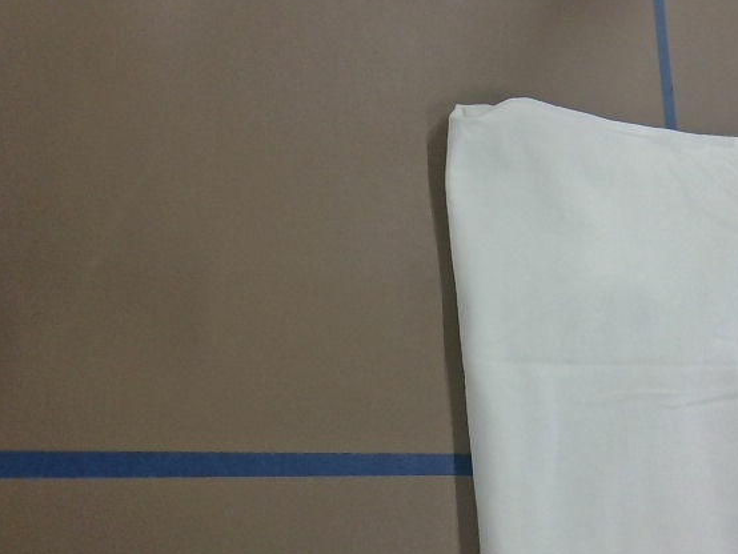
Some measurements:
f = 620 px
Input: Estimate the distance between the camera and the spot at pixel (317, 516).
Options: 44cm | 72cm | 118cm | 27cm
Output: 27cm
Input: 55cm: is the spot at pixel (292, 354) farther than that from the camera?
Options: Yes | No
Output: No
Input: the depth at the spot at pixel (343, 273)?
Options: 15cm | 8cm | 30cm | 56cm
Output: 30cm
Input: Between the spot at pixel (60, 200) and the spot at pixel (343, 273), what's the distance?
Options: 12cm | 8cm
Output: 12cm
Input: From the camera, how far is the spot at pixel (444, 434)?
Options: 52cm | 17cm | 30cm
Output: 30cm
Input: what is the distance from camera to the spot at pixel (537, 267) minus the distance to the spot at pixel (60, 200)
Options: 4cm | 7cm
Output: 7cm
